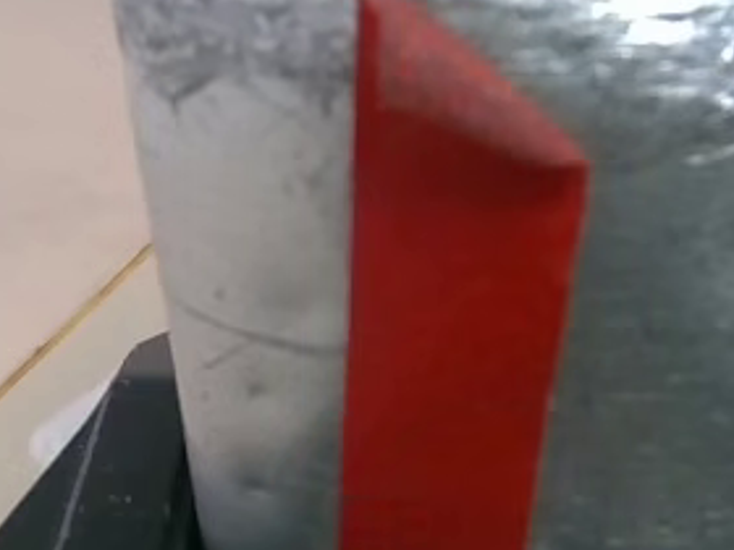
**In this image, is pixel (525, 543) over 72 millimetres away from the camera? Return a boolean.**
false

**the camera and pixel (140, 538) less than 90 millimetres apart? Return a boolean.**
true

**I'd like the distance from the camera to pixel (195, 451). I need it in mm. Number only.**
63

